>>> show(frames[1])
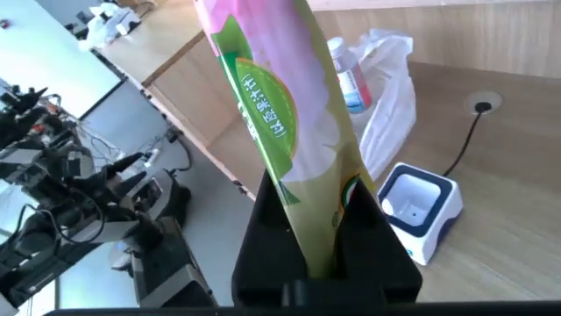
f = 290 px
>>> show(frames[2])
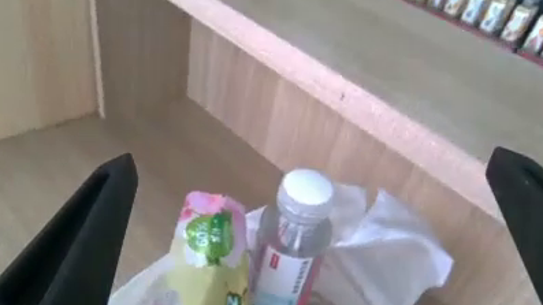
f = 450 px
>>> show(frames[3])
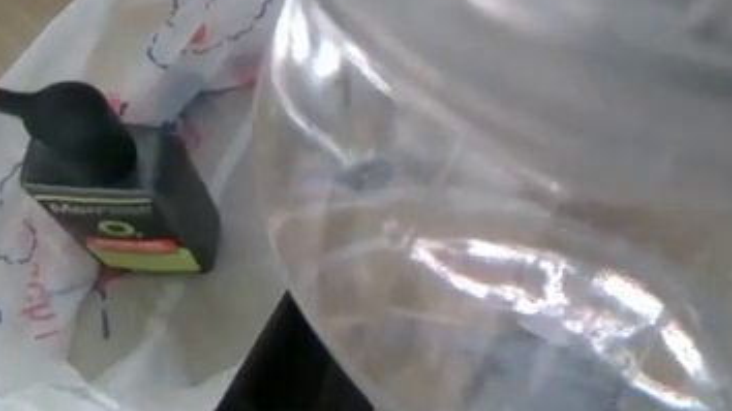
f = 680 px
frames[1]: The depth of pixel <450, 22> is 51.0 centimeters.
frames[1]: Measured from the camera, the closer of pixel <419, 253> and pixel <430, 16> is pixel <419, 253>.
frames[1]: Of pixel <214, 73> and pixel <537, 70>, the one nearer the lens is pixel <537, 70>.
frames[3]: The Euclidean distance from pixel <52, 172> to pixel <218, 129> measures 12.6 centimeters.
